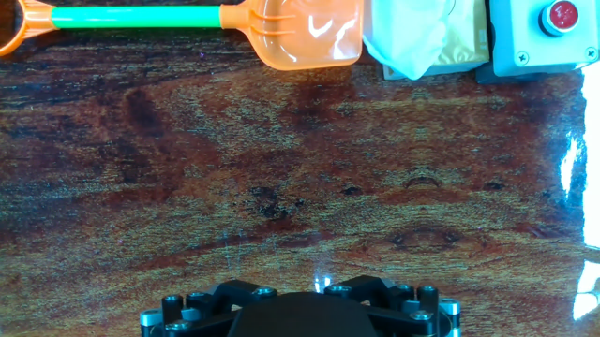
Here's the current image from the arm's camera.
- sensor-to-surface at <61, 168> distance: 444 millimetres
- the surface at <469, 104> depth from viewpoint: 448 millimetres
- the surface at <462, 151> camera depth: 449 millimetres
